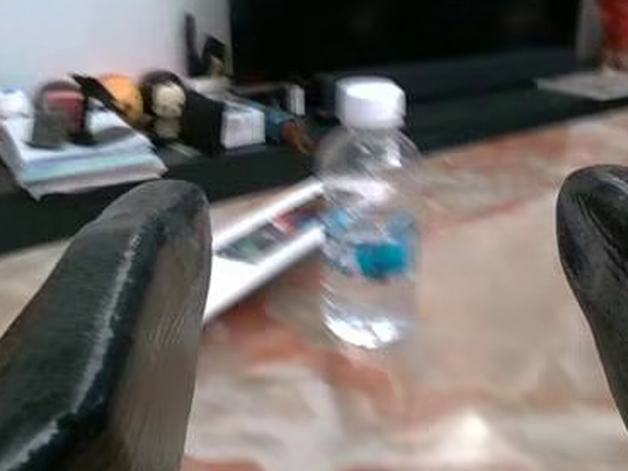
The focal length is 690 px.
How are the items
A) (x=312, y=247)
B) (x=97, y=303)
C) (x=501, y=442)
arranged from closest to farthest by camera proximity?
(x=97, y=303)
(x=501, y=442)
(x=312, y=247)

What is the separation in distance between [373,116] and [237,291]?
11.6cm

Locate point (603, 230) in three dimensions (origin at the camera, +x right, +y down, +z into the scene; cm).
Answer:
(3.5, -0.1, 8.2)

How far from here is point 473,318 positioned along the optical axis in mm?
401

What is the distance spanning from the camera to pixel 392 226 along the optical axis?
0.35 metres

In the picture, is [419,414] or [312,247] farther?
[312,247]

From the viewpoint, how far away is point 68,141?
1.14m

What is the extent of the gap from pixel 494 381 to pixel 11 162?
40.23 inches

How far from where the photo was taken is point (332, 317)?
38.2 cm

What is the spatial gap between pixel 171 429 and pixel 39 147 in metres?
1.15

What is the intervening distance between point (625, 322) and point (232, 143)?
1.22 metres

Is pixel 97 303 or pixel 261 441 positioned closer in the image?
pixel 97 303

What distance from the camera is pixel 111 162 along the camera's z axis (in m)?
1.11

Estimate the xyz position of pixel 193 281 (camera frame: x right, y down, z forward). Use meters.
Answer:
(-0.015, 0.006, 0.087)

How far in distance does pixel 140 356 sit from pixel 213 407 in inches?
11.12

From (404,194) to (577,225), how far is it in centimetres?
26.5

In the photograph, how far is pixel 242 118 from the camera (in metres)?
1.26

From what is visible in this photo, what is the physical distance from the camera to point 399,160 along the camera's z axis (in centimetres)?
35.0

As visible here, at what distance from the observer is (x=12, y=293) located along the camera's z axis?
1.491ft

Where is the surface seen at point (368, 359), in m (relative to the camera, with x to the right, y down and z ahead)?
(0.029, 0.066, 0.366)

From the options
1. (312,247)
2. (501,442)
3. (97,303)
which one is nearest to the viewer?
(97,303)

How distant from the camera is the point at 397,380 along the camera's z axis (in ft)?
1.15

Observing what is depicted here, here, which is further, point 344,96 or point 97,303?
point 344,96
